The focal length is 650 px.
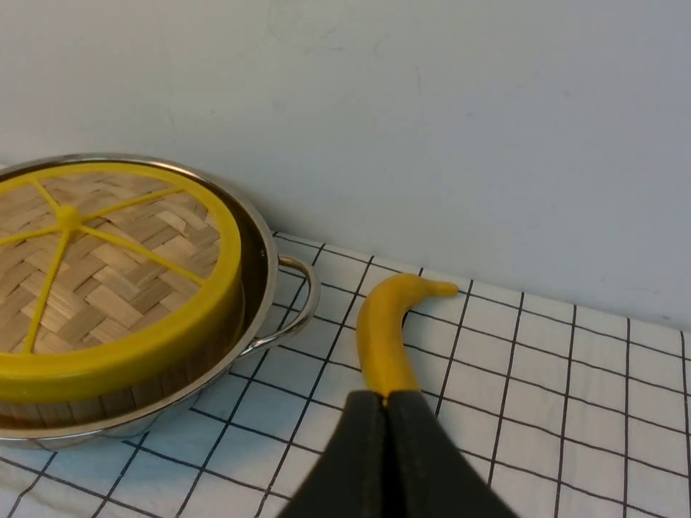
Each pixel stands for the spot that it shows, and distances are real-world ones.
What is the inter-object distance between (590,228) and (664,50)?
15.5 cm

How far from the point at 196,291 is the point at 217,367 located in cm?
5.4

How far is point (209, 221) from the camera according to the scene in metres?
0.492

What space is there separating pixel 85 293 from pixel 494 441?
0.306m

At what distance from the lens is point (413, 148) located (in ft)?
1.745

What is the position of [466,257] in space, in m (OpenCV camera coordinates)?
(0.111, -0.002, 0.592)

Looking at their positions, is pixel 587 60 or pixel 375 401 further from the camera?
pixel 587 60

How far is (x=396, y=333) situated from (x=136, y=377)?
7.88 inches

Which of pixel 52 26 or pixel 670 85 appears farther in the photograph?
pixel 52 26

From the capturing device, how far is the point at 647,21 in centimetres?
42.1

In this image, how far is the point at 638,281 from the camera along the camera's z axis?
559 millimetres

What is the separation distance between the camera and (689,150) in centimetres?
47.0

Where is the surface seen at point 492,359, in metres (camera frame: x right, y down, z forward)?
(0.123, 0.084, 0.539)

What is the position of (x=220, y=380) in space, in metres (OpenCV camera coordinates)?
(-0.096, 0.094, 0.505)

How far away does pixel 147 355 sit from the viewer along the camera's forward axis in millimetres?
404

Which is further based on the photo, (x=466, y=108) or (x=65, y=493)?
(x=466, y=108)

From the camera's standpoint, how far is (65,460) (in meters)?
0.450

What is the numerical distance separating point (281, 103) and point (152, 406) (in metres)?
0.265

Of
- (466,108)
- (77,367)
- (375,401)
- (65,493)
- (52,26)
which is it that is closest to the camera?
(375,401)

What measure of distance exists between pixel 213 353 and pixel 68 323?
0.309 ft

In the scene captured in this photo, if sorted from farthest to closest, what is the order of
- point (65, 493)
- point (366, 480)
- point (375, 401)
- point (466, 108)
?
1. point (466, 108)
2. point (65, 493)
3. point (375, 401)
4. point (366, 480)

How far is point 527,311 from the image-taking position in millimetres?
580

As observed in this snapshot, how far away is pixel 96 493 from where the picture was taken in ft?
1.426
